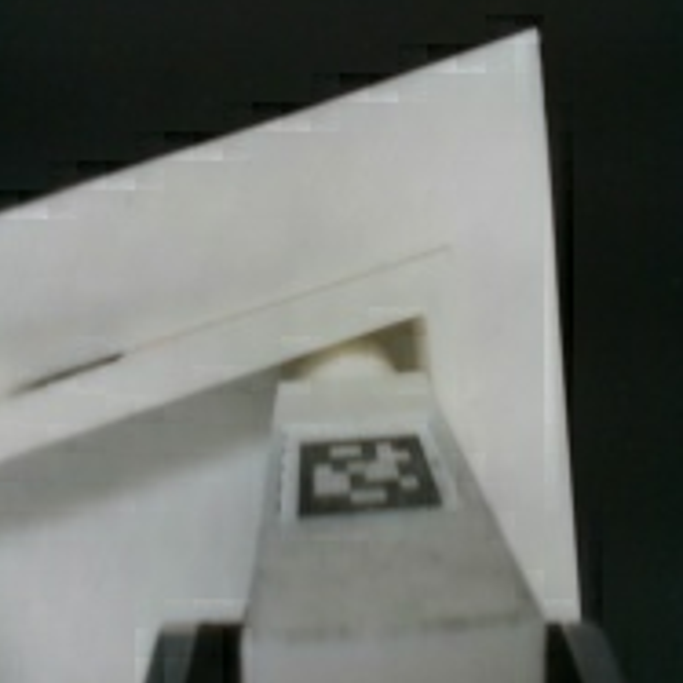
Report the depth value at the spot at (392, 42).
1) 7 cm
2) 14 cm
2) 14 cm
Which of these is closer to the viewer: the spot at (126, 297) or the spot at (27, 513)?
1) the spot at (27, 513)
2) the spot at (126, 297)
2) the spot at (126, 297)
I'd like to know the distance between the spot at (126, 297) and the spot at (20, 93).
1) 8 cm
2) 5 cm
2) 5 cm
